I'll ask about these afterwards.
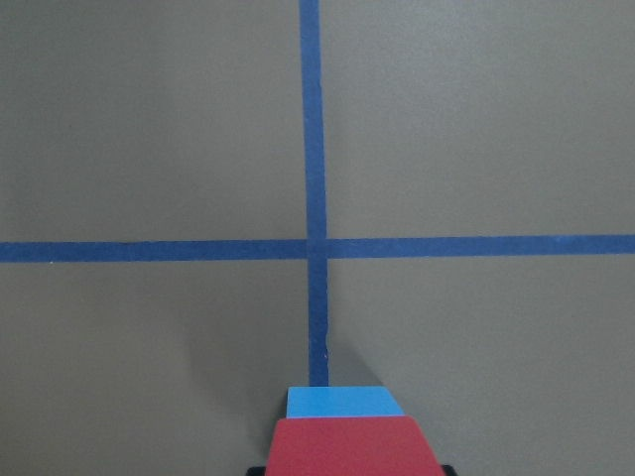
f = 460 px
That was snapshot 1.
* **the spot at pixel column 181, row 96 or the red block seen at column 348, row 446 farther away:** the spot at pixel column 181, row 96
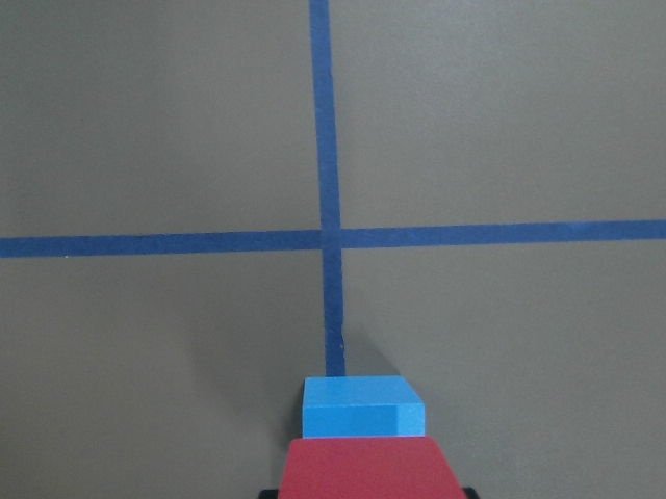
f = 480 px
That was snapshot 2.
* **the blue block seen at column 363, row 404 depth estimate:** 196 millimetres
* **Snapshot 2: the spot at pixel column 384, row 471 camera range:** 147 millimetres
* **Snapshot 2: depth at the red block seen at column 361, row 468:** 149 millimetres
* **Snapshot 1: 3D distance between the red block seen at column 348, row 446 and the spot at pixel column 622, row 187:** 198 millimetres
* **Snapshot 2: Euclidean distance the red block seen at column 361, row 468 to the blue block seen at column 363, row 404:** 47 millimetres
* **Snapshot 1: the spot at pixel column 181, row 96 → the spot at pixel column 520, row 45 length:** 177 millimetres
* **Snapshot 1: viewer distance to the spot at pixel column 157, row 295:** 231 millimetres
